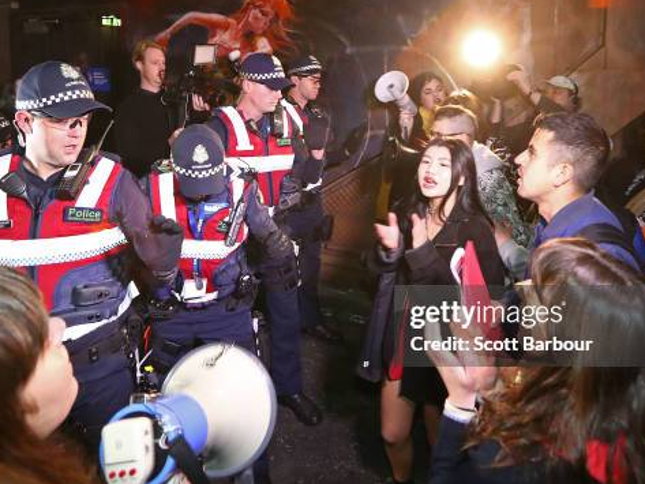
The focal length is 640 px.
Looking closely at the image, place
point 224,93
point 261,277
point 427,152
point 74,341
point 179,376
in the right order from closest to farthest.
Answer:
point 179,376 < point 74,341 < point 427,152 < point 261,277 < point 224,93

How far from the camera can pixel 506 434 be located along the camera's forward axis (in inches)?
74.3

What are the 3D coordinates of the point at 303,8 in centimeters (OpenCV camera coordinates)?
(-24, -290, 789)

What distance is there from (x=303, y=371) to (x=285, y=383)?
0.82 m

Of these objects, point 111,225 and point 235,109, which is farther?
point 235,109

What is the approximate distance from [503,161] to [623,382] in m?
3.42

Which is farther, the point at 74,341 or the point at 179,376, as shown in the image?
the point at 74,341

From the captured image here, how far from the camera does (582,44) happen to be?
21.5 ft

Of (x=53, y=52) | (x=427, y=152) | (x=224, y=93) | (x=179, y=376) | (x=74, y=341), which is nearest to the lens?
(x=179, y=376)

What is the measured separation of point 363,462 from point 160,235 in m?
2.13

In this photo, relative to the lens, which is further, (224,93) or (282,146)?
(224,93)

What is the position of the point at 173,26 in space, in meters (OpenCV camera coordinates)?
(-2.11, -3.06, 9.01)

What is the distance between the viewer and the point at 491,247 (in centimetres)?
335

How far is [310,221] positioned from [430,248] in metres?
2.69

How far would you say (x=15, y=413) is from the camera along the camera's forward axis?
48.9 inches

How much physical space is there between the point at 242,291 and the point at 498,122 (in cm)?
402

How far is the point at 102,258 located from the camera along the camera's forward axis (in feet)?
9.34

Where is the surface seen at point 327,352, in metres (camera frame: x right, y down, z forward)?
(0.05, 0.98, 5.69)

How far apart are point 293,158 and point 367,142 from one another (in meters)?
2.52

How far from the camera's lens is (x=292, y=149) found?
5191 millimetres

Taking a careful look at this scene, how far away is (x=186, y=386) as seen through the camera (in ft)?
5.07

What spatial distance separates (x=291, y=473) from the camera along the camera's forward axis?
400 cm

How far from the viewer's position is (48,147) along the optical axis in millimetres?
2843
